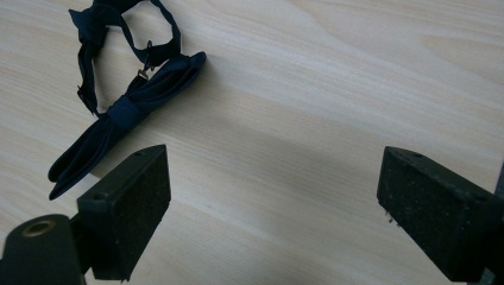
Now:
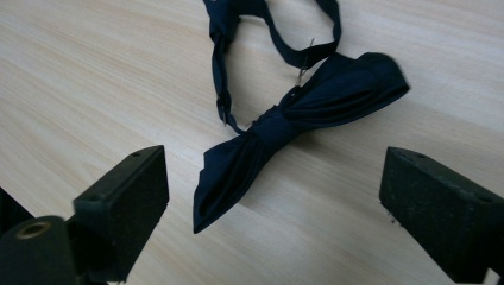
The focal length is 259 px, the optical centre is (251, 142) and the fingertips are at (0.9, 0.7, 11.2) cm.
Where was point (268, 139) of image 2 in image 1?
[118, 118]
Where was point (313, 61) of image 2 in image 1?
[157, 59]
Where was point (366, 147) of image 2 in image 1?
[204, 124]
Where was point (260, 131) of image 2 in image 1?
[112, 112]
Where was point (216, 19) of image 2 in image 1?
[81, 27]
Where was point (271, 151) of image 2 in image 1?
[122, 129]
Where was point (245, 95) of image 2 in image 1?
[113, 90]
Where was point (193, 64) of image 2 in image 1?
[68, 66]
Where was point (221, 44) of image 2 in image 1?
[88, 47]
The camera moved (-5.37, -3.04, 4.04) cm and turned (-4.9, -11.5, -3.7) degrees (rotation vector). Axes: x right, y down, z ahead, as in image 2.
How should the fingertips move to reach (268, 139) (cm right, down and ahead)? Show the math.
Same point in image 1: (118, 118)
Lens distortion: small
With the camera's turn undone = (118, 118) rotated by (4.9, 11.5, 3.7) degrees = (179, 92)
Shift in x = 179 − 268 = -89 px
Pixels from centre = 179 − 251 = -72 px
Depth = (focal length × move right − pixels from centre × move ahead) / shift = (259 × (-5.37) − (-72) × 4.04) / (-89) = (-1390.83 − (-290.88)) / (-89) = -1099.95 / (-89) = 12.4 cm
Right of the camera = (x − centre x) × depth / focal length = (268 − 251) × 12.4 / 259 = 0.8 cm
Down from the camera = (y − centre y) × depth / focal length = (139 − 142) × 12.4 / 259 = -0.1 cm
Offset = (right, down, depth) − fingertips = (0.8, -0.1, 12.4) − (0.9, 0.7, 11.2) = (-0.1, -0.8, 1.2) cm
Between the fingers? maybe
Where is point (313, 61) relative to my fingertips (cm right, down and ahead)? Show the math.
Same point in image 1: (157, 59)
Lens distortion: small
With the camera's turn undone = (157, 59) rotated by (4.9, 11.5, 3.7) degrees = (217, 34)
Shift in x = 217 − 313 = -96 px
Pixels from centre = 217 − 251 = -34 px
Depth = (focal length × move right − pixels from centre × move ahead) / shift = (259 × (-5.37) − (-34) × 4.04) / (-96) = (-1390.83 − (-137.36)) / (-96) = -1253.47 / (-96) = 13.1 cm
Right of the camera = (x − centre x) × depth / focal length = (313 − 251) × 13.1 / 259 = 3.1 cm
Down from the camera = (y − centre y) × depth / focal length = (61 − 142) × 13.1 / 259 = -4.1 cm
Offset = (right, down, depth) − fingertips = (3.1, -4.1, 13.1) − (0.9, 0.7, 11.2) = (2.2, -4.8, 1.9) cm
Between the fingers? no
